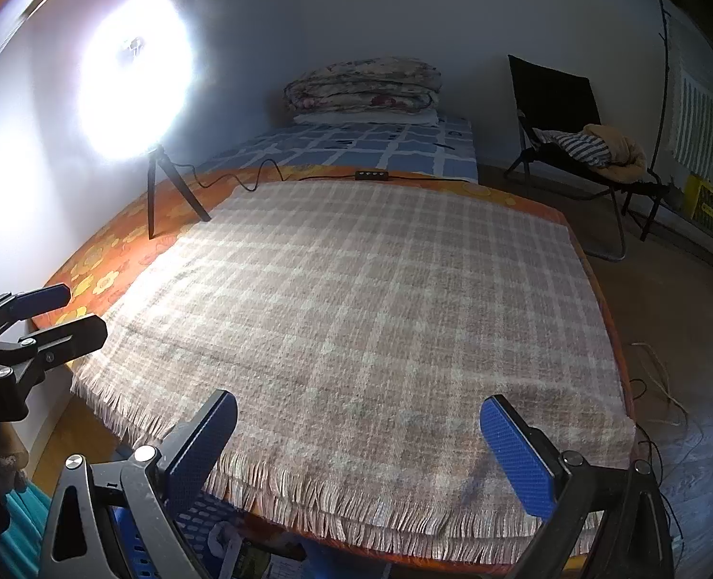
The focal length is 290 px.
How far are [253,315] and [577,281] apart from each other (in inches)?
16.96

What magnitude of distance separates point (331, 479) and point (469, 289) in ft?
0.82

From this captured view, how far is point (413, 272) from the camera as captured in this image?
34.7 cm

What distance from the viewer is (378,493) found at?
0.572 ft

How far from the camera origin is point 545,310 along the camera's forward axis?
296 millimetres

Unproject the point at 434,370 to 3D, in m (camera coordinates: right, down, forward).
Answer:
(0.069, 0.071, 0.247)

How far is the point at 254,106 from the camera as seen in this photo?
1.17 meters

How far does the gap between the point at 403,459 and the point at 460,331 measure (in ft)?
0.46

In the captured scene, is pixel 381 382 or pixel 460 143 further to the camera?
pixel 460 143

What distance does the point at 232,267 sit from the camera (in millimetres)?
371

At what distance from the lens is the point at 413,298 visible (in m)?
0.32

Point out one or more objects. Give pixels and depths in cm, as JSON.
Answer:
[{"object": "basket", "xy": [211, 515], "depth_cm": 30.1}]

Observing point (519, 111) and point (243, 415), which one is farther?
point (519, 111)

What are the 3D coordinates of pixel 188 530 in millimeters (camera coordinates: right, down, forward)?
(-242, 339, 260)

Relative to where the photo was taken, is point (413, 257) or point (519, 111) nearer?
point (413, 257)

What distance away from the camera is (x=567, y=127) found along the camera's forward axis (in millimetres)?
1056

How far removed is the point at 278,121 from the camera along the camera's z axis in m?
1.36

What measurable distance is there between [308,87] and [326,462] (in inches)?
57.39
